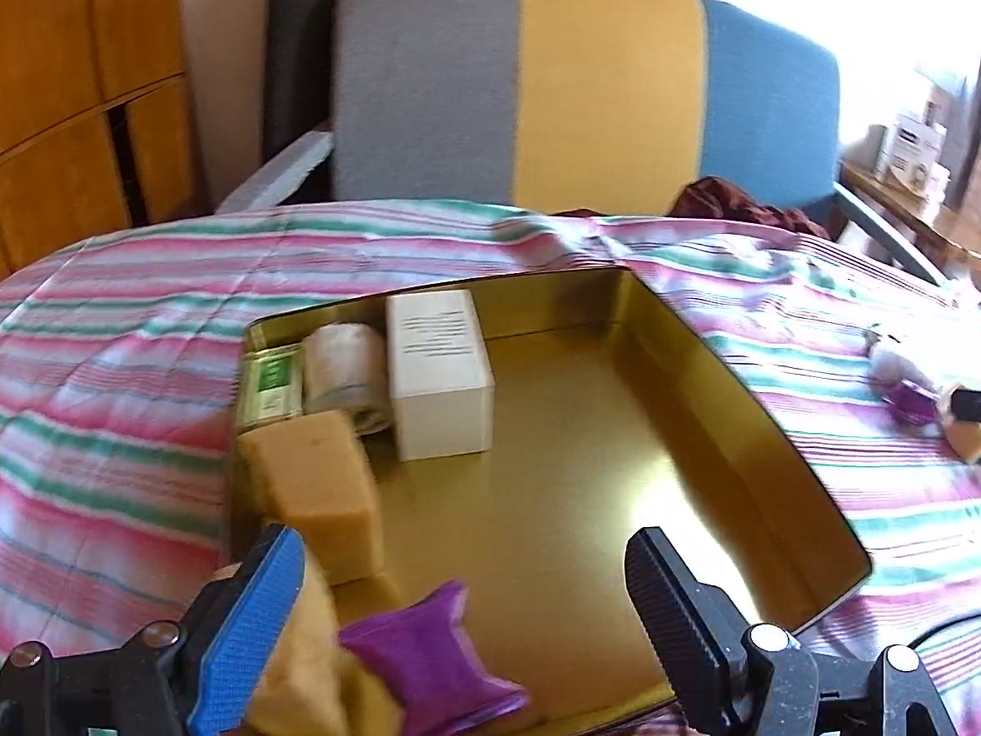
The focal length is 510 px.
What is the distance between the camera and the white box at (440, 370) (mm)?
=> 273
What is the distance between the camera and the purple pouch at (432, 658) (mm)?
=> 172
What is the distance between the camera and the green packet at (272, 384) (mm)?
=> 297
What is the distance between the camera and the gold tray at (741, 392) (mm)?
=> 265
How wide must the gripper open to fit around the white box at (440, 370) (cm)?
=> 5.5
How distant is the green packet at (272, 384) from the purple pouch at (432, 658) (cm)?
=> 19.3
